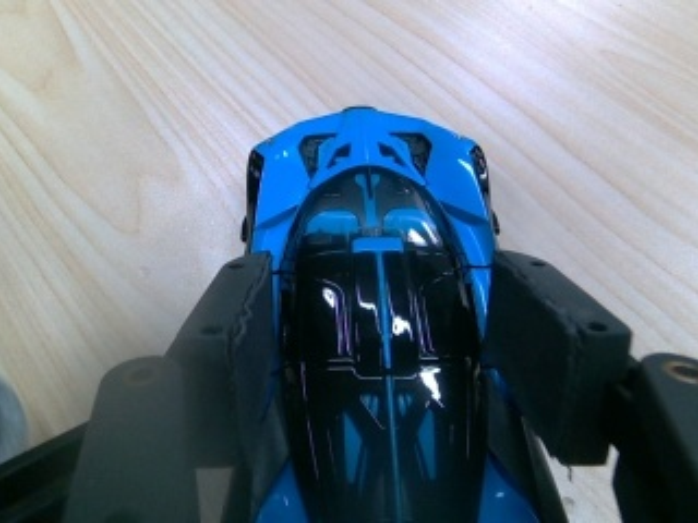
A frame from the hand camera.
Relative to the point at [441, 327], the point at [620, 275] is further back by 5.6 cm.
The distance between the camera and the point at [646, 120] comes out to 17.2 cm.
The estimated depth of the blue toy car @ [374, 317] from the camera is 8.5 cm.
